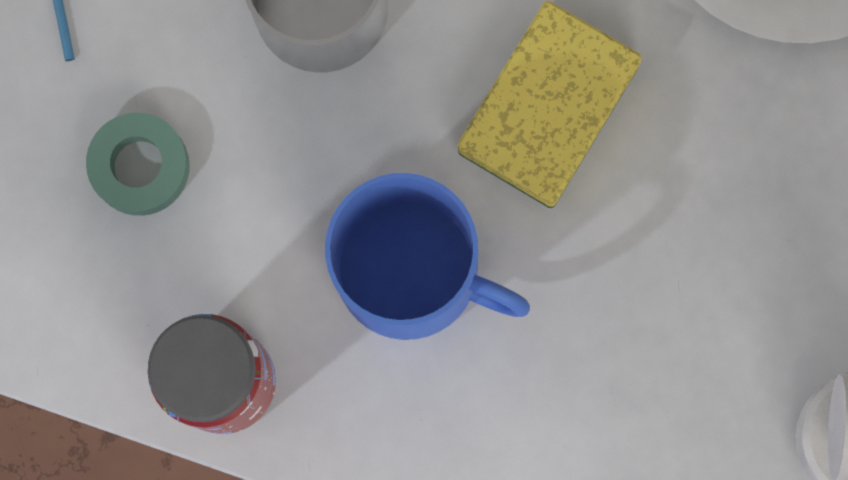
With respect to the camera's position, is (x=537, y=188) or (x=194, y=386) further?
(x=537, y=188)

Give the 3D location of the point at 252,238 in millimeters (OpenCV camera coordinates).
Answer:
(-106, -1, 1376)

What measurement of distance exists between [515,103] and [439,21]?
0.079m

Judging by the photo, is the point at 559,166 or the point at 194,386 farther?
the point at 559,166

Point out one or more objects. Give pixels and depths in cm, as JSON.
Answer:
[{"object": "jar", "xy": [211, 374], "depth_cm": 124.2}]

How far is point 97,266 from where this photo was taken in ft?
4.512

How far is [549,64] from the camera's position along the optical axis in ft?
4.453

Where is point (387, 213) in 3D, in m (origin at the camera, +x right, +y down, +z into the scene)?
(-0.023, -0.016, 1.372)

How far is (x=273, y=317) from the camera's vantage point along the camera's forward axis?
136.9 centimetres

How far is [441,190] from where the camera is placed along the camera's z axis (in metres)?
1.275

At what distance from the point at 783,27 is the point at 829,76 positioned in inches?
1.70

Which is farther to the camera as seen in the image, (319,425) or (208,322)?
(319,425)

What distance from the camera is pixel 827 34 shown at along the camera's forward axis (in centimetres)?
136.9

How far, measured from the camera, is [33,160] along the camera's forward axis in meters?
1.385

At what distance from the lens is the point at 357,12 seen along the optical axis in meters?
1.388

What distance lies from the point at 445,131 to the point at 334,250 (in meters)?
0.123

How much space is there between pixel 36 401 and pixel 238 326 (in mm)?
174

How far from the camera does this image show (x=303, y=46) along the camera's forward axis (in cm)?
131.4
